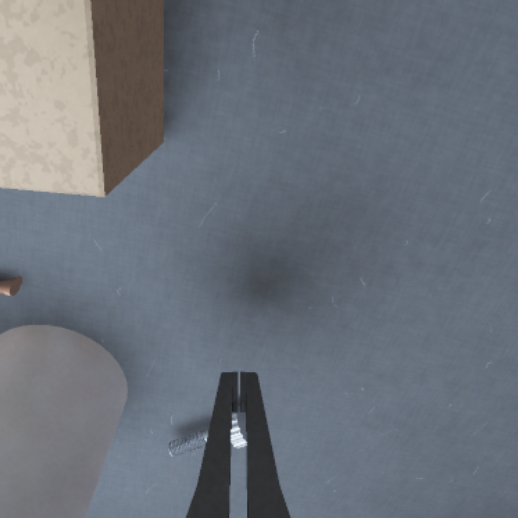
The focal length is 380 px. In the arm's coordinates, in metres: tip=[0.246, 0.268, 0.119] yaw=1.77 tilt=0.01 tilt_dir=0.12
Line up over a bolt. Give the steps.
Bolt: pixel (202, 436)
Spot straight below the gripper: (239, 317)
Gap right in the picture ≈ -0.019 m
Gap up in the picture ≈ -0.067 m
Picture right, in the arm's axes = (cos(yaw), sin(yaw)) = (cos(1.77), sin(1.77)) = (-0.198, 0.980)
Picture up, in the arm's axes = (-sin(yaw), cos(yaw)) = (-0.980, -0.198)
Move = gap right * picture right + gap up * picture up = -0.019 * (-0.198, 0.980) + (-0.067) * (-0.980, -0.198) = (0.069, -0.005) m
Target = tip + move = (0.246, 0.268) + (0.069, -0.005) = (0.315, 0.263) m
Distance to move = sqrt(0.069^2 + (-0.005)^2) = 0.069 m
Lined up before moving (within 0.02 m)? 0.069 >= 0.02, so no
